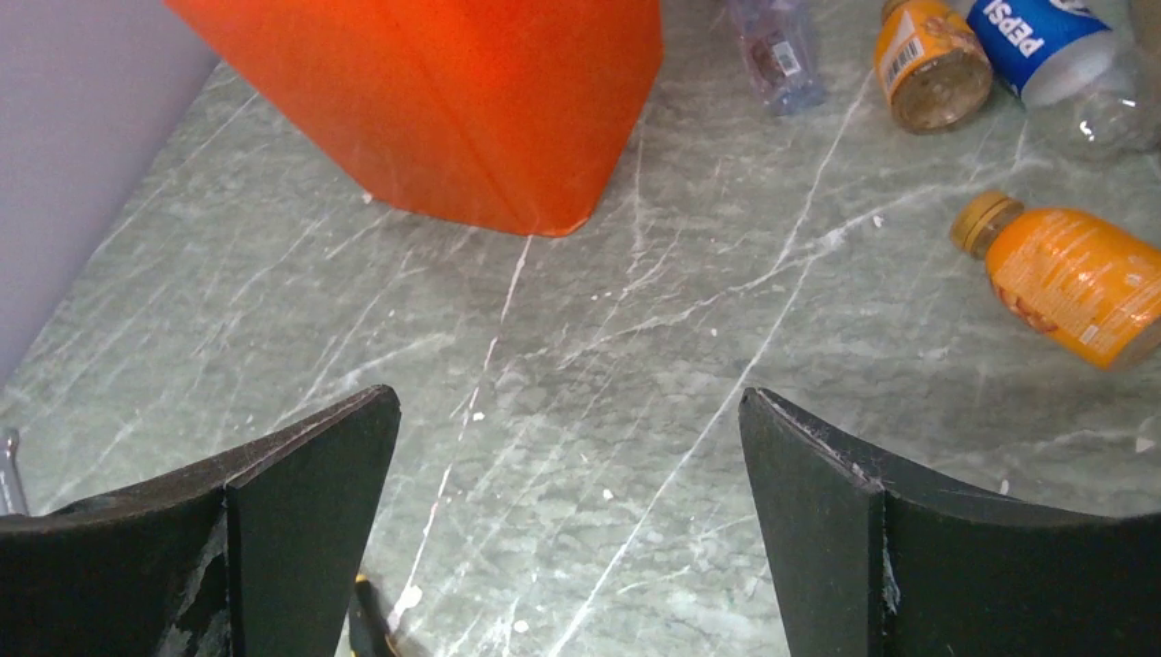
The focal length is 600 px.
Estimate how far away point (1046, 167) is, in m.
0.401
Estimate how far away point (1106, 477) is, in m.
0.318
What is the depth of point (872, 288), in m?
0.396
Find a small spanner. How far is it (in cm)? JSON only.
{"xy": [10, 437], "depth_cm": 54.7}
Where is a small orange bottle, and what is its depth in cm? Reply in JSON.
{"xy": [1074, 273], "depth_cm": 31.3}
